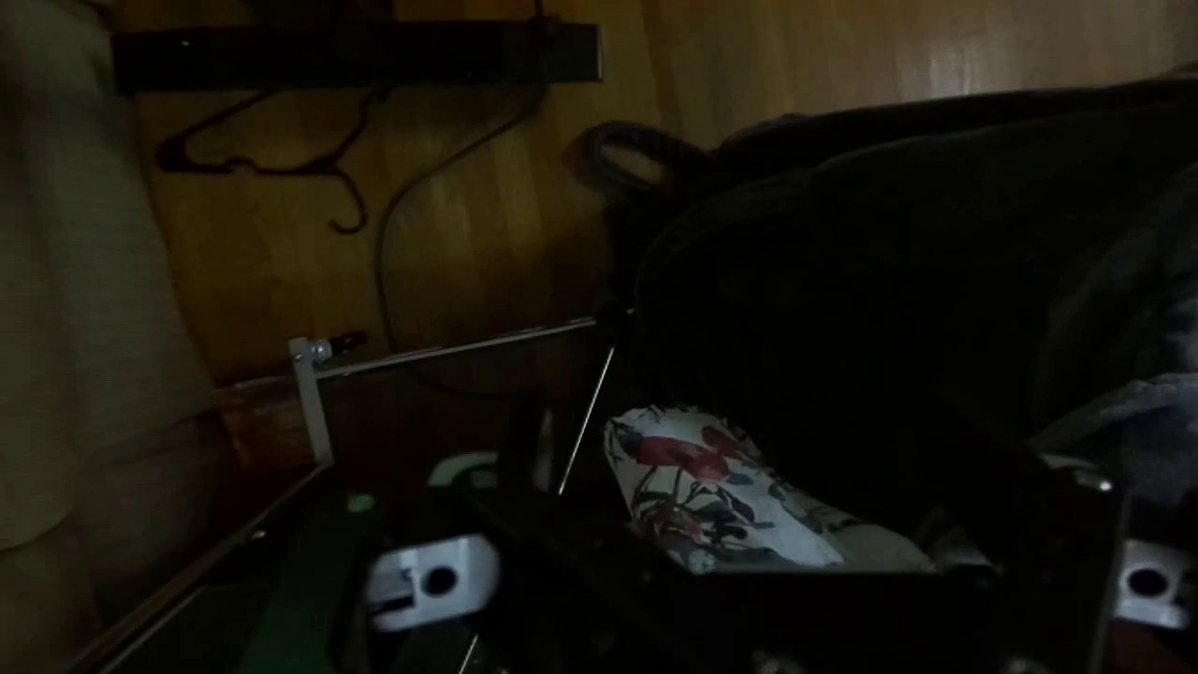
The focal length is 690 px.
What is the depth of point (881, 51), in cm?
109.4
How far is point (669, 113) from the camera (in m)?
1.068
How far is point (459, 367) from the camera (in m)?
1.065
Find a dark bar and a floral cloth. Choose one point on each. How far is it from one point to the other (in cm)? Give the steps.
Dark bar: pixel (450, 56), depth ≈ 90.4 cm
Floral cloth: pixel (687, 469), depth ≈ 40.1 cm
Offset across the image ≈ 51.4 cm
Depth offset = 90.4 - 40.1 = 50.3 cm
Distance = sqrt(offset across the image^2 + depth offset^2) = sqrt(51.4^2 + 50.3^2) = 71.9 cm
